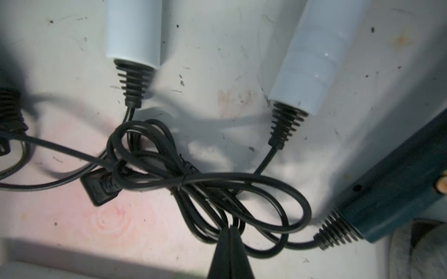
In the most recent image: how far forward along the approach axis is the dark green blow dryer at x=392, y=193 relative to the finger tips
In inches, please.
0.6 inches.
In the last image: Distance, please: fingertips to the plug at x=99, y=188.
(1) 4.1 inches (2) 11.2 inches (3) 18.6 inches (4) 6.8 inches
1
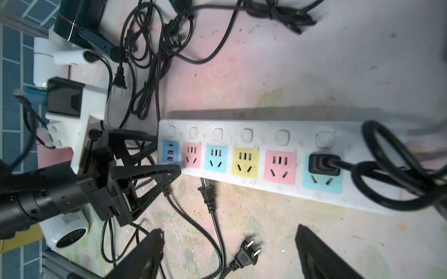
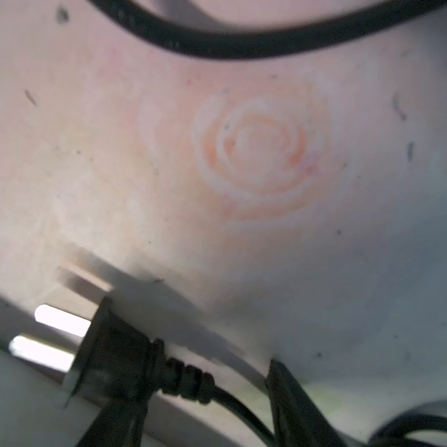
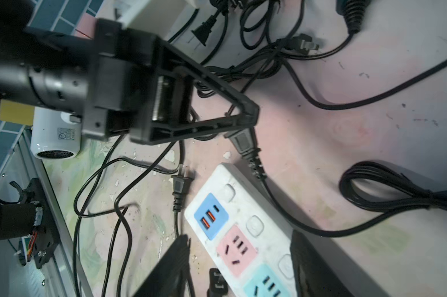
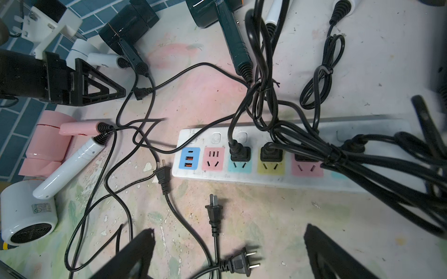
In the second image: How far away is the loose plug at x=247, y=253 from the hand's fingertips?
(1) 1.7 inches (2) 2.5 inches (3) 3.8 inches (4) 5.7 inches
4
